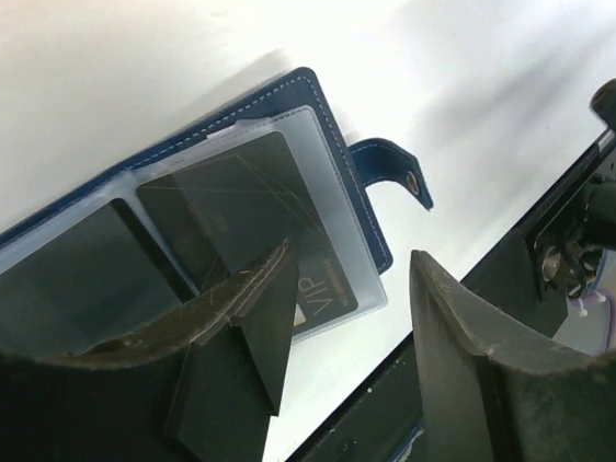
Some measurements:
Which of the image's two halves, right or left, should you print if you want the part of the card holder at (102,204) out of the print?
right
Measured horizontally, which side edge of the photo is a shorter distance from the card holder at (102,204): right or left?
left
